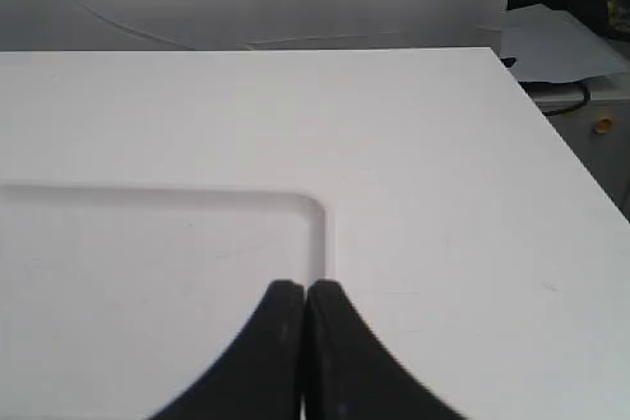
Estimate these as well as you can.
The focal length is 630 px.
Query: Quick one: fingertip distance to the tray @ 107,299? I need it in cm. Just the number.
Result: 27
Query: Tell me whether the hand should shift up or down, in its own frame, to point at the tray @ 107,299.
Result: down
